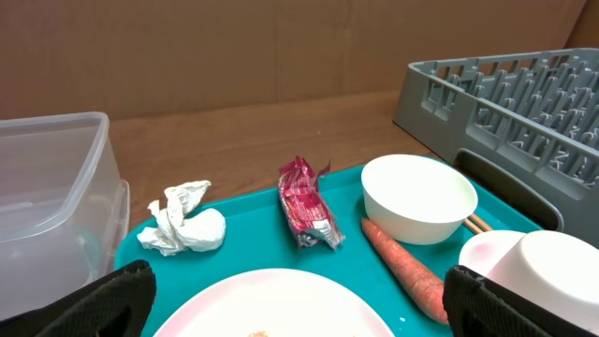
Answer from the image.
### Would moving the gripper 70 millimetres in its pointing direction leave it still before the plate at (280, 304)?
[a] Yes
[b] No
a

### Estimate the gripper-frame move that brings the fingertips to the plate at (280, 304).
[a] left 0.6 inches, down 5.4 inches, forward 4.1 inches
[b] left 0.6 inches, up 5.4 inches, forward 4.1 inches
a

